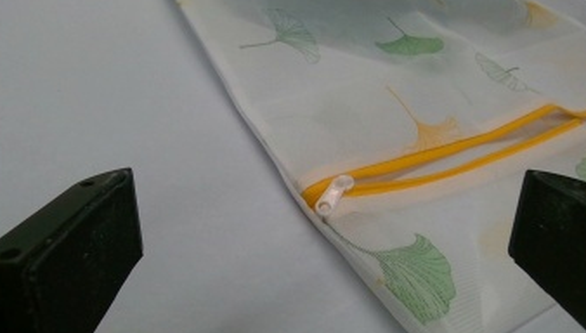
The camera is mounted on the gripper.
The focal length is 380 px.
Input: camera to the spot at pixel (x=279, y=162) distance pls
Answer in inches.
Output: It's 8 inches away.
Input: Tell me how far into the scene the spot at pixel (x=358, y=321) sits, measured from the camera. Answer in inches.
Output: Looks like 6 inches.
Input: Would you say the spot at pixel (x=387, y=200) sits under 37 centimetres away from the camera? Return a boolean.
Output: true
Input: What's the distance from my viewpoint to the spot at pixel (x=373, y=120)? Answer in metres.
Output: Close to 0.24 metres.
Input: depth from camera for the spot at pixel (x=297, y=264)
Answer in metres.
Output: Approximately 0.16 metres.
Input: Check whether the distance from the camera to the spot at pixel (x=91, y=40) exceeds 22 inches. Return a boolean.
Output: false
